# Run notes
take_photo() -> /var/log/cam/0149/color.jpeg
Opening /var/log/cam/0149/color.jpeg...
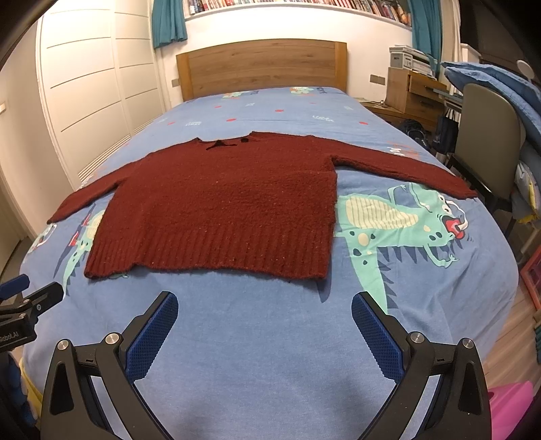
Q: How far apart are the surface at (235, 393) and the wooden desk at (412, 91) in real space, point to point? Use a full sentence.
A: distance from the surface at (235, 393) to the wooden desk at (412, 91) is roughly 199.4 cm
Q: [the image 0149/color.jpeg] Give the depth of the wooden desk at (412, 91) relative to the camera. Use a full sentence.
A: As far as I can tell, the wooden desk at (412, 91) is 108.9 cm from the camera.
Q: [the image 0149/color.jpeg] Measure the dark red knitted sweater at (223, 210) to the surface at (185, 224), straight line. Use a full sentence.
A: The straight-line distance between the dark red knitted sweater at (223, 210) and the surface at (185, 224) is 6.6 cm.
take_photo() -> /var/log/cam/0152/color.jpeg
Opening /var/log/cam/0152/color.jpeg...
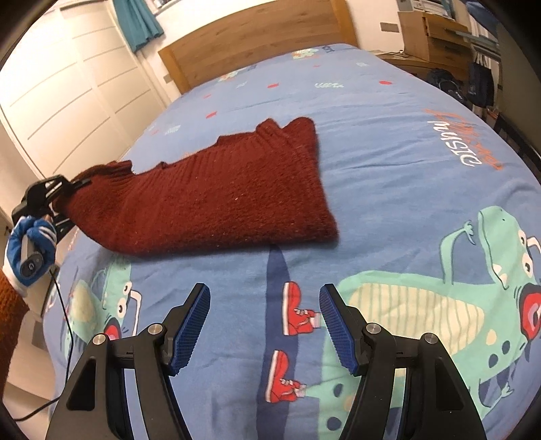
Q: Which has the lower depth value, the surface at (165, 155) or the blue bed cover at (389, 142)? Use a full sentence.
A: Depth-wise, of the surface at (165, 155) and the blue bed cover at (389, 142), the nearer is the blue bed cover at (389, 142).
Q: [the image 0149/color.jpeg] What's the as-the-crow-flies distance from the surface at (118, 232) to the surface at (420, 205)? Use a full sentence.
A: The segment joining the surface at (118, 232) and the surface at (420, 205) has a length of 55.9 cm.
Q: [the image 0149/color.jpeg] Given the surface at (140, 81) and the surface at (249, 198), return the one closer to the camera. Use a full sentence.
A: In the comparison between the surface at (140, 81) and the surface at (249, 198), the closer to the camera is the surface at (249, 198).
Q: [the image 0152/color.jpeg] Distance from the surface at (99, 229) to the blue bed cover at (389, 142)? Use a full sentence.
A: The segment joining the blue bed cover at (389, 142) and the surface at (99, 229) has a length of 47.7 cm.
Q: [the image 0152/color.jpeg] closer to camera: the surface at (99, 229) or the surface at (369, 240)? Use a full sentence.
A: Of the surface at (99, 229) and the surface at (369, 240), the lower depth value goes to the surface at (369, 240).
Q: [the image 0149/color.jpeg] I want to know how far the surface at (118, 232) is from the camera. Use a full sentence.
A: The camera sees the surface at (118, 232) at a depth of 29.9 cm.
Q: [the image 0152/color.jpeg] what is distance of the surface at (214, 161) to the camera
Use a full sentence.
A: The surface at (214, 161) has a depth from the camera of 30.1 cm.
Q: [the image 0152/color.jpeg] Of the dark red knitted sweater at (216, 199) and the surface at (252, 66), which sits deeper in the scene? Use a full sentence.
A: As for the dark red knitted sweater at (216, 199) and the surface at (252, 66), the farther away is the surface at (252, 66).
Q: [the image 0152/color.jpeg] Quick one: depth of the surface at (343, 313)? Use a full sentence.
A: The surface at (343, 313) lies at roughly 8.1 cm from the camera.
